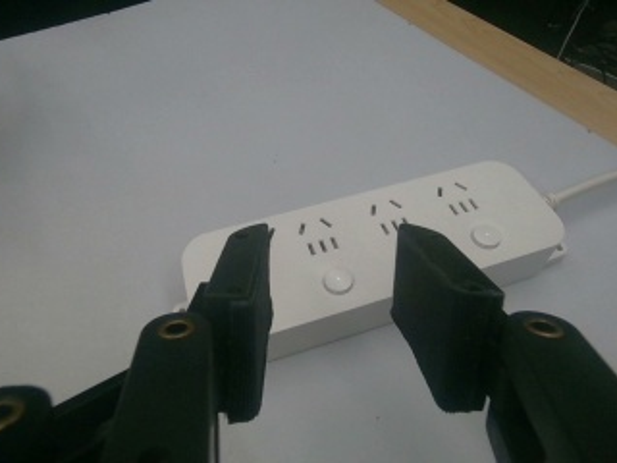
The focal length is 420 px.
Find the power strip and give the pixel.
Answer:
[467, 217]

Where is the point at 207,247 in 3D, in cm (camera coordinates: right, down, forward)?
(-5.4, 0.9, 22.0)

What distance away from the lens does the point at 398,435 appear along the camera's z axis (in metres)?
0.20

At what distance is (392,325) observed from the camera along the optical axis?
23.0 centimetres

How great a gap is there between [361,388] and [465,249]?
0.291ft

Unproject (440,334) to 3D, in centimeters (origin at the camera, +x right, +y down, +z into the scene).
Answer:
(2.5, 2.0, 8.1)

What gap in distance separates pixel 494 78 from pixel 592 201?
0.463 feet

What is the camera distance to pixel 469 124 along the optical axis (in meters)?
0.33

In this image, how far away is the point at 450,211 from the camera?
0.24m

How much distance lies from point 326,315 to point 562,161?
22.1 cm

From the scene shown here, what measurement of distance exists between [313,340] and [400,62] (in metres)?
0.28

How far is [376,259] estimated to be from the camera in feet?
0.71

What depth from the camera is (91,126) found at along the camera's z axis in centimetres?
32.7

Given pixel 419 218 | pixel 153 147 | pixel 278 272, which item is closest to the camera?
pixel 278 272

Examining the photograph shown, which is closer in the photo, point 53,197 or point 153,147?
point 53,197

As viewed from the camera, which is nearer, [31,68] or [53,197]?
[53,197]

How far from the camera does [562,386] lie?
5.8 cm

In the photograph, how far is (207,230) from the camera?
267mm
